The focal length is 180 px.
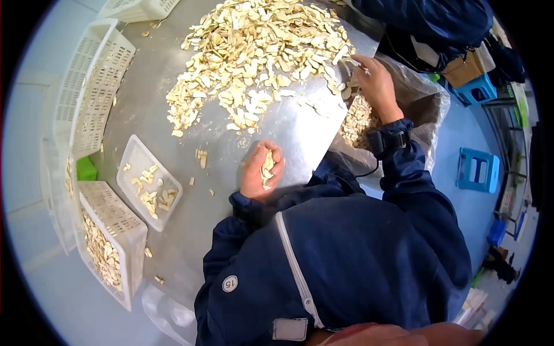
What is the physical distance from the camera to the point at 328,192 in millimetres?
381

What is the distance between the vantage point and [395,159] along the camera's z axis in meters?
0.294

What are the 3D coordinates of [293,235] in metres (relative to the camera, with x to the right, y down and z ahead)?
(0.029, 0.092, 0.224)

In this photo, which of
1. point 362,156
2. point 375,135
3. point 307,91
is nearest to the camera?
point 375,135

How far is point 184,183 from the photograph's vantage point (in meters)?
0.445

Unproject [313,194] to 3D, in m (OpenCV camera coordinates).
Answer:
(0.089, 0.059, 0.376)

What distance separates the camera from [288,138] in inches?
16.07

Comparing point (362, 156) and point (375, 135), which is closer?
point (375, 135)

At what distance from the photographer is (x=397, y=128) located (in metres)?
0.275

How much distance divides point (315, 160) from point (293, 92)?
16.9 cm

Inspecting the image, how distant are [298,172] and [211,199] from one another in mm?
237

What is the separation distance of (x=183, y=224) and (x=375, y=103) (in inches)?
23.10

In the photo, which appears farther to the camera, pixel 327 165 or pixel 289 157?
pixel 327 165

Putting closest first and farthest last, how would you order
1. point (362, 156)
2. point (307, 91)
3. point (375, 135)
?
point (375, 135)
point (307, 91)
point (362, 156)

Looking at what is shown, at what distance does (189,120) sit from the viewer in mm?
416

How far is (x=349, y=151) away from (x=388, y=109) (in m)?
0.214

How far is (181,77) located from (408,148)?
1.879 feet

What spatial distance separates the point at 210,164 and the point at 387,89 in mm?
445

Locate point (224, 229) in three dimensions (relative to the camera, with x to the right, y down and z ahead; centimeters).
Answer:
(-10.9, 14.4, 38.1)

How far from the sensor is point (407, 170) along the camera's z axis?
0.282m

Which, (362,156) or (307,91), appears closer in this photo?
(307,91)

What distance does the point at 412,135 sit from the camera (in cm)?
47.8

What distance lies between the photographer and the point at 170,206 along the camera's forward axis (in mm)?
447
